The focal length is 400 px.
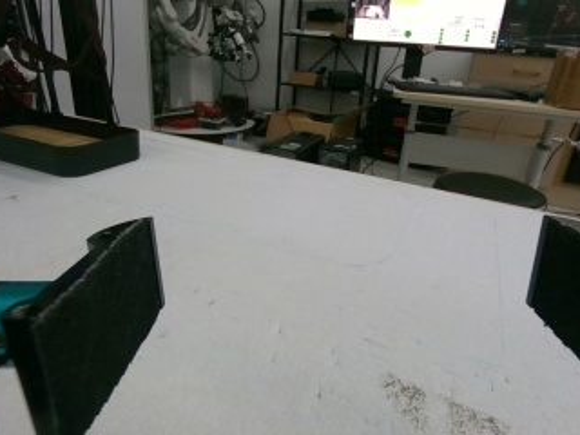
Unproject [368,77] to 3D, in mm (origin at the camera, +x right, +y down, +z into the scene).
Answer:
(612, -1090, 3029)

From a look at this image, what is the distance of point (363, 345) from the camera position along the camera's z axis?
0.19 m

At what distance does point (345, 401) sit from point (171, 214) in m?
0.21

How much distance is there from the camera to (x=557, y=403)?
0.17 metres

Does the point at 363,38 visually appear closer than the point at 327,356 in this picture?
No

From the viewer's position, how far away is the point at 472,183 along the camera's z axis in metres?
1.17

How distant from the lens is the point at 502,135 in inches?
85.67

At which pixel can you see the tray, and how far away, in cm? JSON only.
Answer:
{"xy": [44, 144], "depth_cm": 36.8}

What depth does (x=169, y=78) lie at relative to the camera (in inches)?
118.96

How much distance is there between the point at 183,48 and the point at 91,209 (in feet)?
9.03

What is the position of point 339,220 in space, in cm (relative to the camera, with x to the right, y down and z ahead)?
(4.2, 0.2, 32.8)

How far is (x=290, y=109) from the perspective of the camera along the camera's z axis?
3.08 meters

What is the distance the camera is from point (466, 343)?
0.20 metres

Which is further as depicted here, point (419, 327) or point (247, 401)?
point (419, 327)

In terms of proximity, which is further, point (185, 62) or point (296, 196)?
point (185, 62)

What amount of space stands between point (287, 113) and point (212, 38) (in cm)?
78.6

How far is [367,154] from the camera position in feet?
9.53

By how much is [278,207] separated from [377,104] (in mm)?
2578
